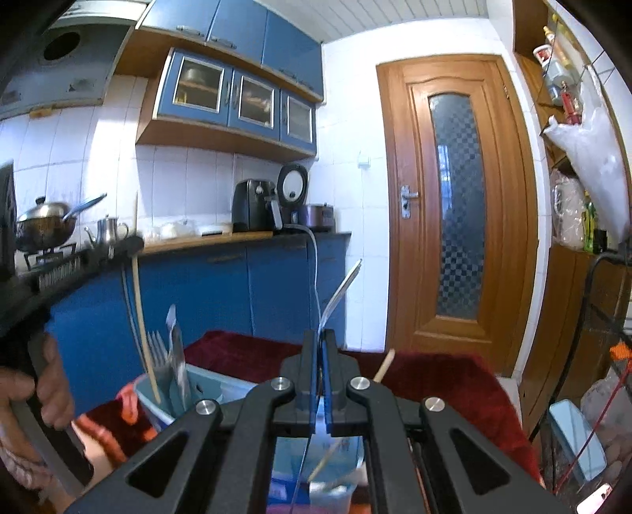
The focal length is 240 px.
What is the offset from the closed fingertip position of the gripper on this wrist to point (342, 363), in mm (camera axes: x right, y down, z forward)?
(10, 1, -31)

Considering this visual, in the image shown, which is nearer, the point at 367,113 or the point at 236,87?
the point at 236,87

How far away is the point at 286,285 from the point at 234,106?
92.4cm

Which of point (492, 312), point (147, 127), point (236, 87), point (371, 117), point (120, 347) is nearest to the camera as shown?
point (120, 347)

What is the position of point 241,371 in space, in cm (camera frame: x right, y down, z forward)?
(-12.4, 16.0, 36.6)

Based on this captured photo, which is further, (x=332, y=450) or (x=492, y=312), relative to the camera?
(x=492, y=312)

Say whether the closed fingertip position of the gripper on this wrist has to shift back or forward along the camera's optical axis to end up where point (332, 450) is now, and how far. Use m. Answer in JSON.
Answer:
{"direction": "forward", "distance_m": 0.020}

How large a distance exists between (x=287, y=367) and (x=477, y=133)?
4.685 feet

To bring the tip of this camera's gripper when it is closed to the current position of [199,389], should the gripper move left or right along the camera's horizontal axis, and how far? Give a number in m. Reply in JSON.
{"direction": "left", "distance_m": 0.114}

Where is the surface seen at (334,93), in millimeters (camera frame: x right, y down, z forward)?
(121, -1255, 1330)

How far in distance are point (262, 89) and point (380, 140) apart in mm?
750

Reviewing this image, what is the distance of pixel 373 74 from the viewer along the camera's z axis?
1143mm

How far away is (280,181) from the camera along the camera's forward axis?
137.9 cm

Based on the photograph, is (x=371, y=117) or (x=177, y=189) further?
(x=371, y=117)

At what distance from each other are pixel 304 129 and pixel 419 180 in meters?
0.792

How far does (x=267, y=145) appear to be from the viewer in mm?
1215

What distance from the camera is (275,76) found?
101.5 cm

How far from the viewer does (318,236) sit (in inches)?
48.96

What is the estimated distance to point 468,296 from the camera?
3.686 feet

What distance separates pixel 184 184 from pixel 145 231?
398 millimetres

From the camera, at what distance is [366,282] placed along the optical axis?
148.0 cm

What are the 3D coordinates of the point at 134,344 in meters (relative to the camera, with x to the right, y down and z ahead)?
(-0.537, 0.207, 0.547)

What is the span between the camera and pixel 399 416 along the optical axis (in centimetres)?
6.1

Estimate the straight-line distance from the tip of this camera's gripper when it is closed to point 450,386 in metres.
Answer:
0.286

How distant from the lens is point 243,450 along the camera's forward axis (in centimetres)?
4.9

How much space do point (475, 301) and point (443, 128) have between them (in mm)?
956

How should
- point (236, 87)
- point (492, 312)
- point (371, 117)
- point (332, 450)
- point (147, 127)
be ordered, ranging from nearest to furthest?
point (332, 450)
point (147, 127)
point (236, 87)
point (492, 312)
point (371, 117)
